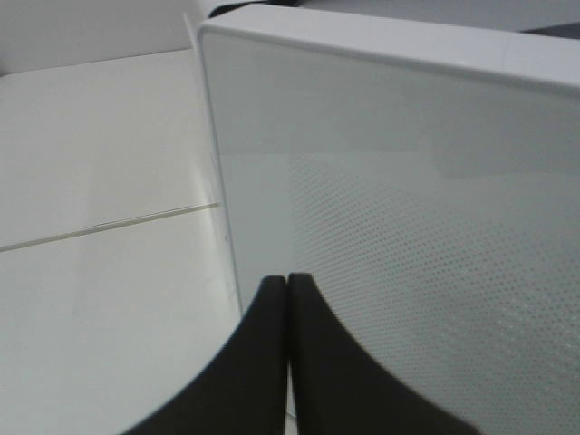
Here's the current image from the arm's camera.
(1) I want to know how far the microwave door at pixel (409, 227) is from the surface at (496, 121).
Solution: 49mm
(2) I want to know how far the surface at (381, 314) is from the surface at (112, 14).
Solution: 862mm
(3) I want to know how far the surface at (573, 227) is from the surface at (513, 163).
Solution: 22mm
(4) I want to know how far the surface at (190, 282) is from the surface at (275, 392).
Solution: 353mm
